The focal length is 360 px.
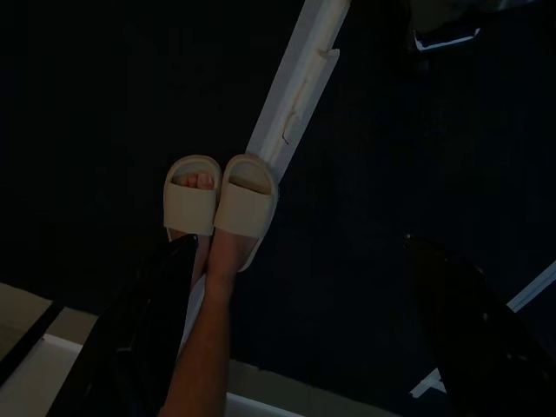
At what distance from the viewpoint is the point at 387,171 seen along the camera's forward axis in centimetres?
55.8

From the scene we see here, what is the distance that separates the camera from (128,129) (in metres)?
0.564

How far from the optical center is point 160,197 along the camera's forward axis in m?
0.610

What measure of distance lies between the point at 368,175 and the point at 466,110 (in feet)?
0.549

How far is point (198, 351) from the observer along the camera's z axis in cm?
52.3

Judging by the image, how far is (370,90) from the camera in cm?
51.1

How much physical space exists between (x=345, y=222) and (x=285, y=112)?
0.209 meters

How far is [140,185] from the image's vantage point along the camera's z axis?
1.975ft

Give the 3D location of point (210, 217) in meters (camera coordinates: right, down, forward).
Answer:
(-0.115, 0.016, 0.575)

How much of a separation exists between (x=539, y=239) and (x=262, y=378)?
1.954ft

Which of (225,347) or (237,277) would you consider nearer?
(225,347)

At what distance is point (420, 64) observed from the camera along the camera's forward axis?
18.97 inches

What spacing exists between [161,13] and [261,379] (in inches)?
27.87

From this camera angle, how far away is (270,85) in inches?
20.38

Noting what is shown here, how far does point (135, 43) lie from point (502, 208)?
62.7 cm

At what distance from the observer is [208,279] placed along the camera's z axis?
58.6 centimetres

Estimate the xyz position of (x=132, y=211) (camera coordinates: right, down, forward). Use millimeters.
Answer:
(-263, 7, 624)

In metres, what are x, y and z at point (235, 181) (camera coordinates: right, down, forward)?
(-0.072, -0.043, 0.565)

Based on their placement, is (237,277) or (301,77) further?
(237,277)

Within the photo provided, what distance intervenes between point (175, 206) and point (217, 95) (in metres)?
0.186

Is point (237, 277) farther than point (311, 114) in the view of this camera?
Yes
